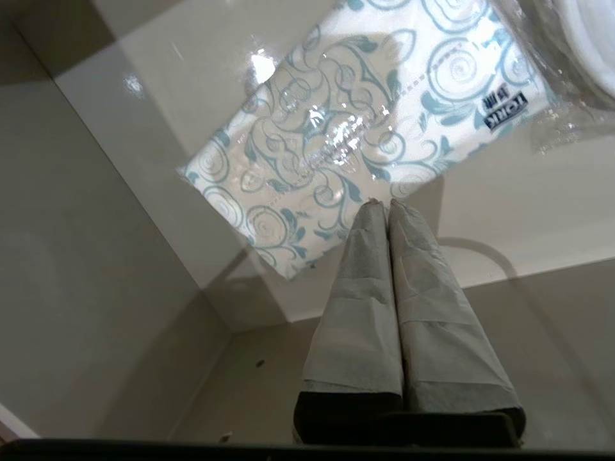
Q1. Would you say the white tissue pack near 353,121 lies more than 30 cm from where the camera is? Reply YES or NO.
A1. NO

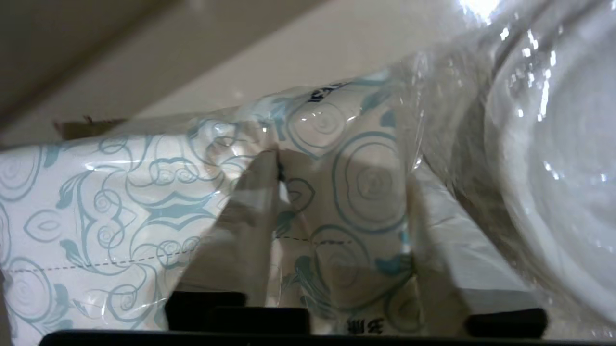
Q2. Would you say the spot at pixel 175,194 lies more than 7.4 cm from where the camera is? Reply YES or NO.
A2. YES

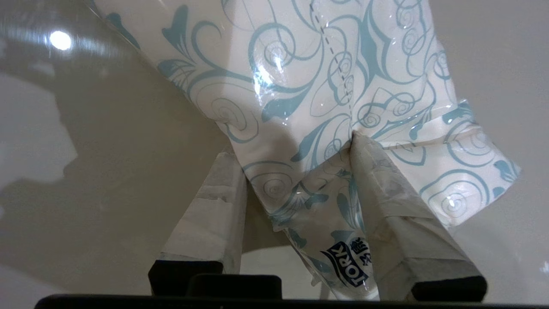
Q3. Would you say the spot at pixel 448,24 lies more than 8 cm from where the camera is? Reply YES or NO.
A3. YES

